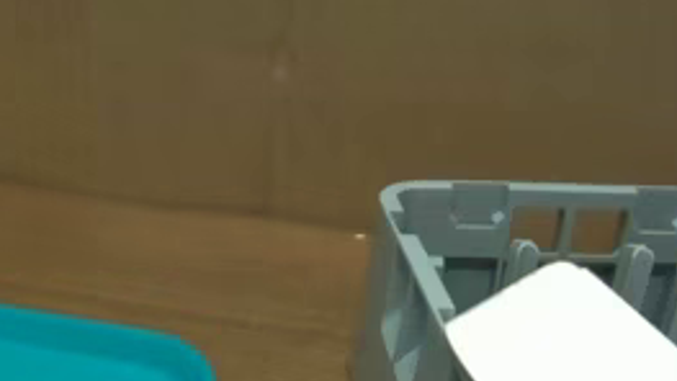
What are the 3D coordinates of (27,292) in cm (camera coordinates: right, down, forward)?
(-20.2, 6.6, 51.7)

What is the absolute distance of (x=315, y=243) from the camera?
62.5 cm

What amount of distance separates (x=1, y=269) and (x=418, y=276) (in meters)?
0.315

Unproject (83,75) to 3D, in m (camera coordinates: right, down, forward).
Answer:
(-0.199, -0.090, 0.636)

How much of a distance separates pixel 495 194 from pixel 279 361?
0.149 meters

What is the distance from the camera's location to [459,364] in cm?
30.2

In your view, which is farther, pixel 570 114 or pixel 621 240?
pixel 570 114

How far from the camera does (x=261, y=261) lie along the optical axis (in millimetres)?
590

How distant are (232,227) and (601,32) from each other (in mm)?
282

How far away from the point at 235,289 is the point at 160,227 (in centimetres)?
10.7

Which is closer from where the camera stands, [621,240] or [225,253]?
[621,240]

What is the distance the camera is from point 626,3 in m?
0.574

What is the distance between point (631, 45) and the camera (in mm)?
582

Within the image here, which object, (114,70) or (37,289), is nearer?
(37,289)

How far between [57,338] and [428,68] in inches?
12.30

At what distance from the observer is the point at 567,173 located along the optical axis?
0.616 m

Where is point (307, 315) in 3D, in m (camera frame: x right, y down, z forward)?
(-0.021, 0.079, 0.528)

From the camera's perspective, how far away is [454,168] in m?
0.624

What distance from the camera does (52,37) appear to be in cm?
62.9

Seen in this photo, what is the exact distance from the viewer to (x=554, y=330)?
0.977 feet

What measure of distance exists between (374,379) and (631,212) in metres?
0.171
